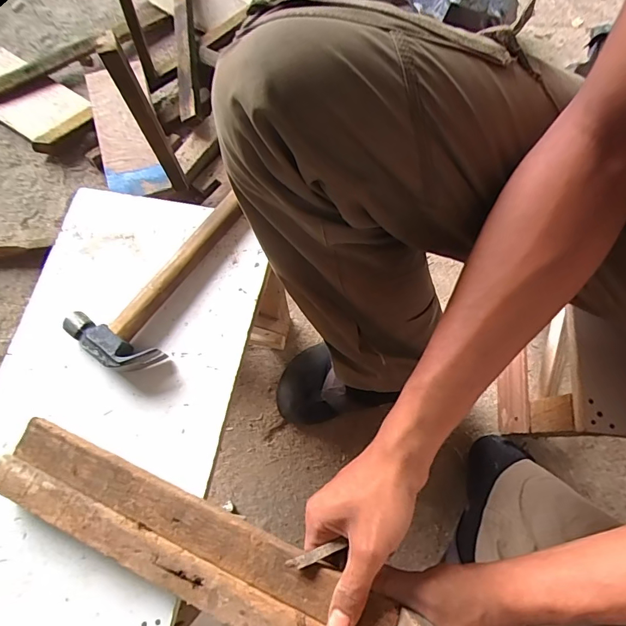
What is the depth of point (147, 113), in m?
0.584
